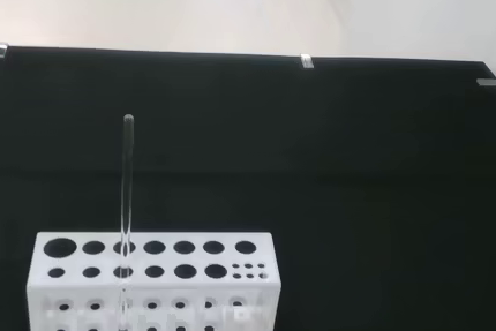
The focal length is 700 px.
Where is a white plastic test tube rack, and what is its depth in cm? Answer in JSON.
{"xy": [203, 290], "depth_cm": 64.8}
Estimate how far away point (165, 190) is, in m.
0.88
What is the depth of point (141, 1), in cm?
296.1
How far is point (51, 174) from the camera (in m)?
0.88
